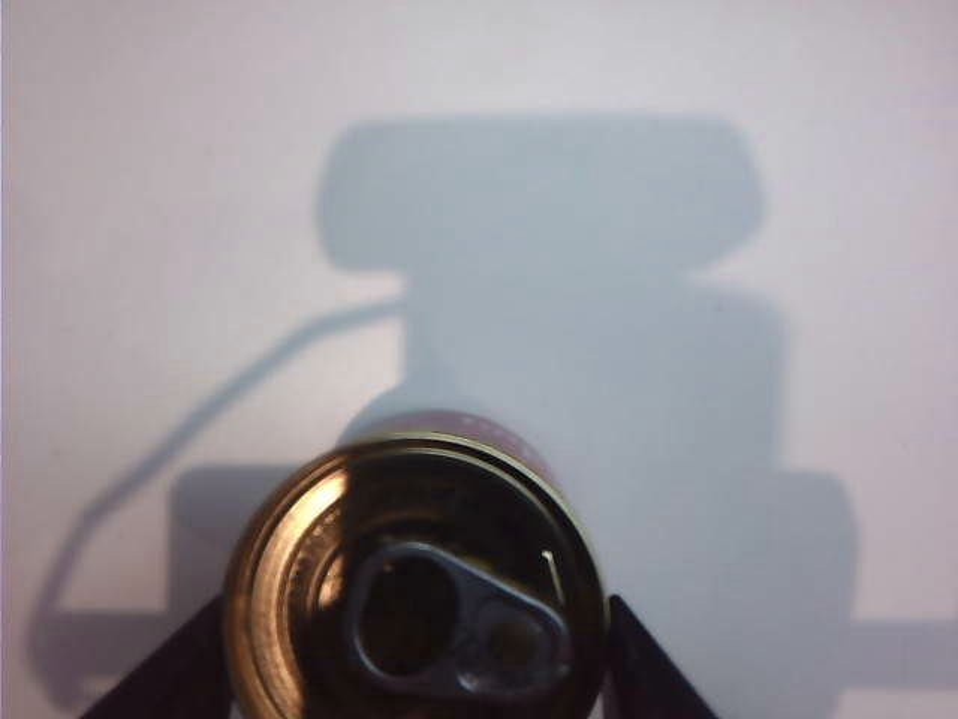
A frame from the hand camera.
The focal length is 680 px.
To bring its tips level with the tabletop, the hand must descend 4.5 centimetres.
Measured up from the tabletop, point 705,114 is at 0.0 centimetres.
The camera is 13.8 centimetres above the tabletop.
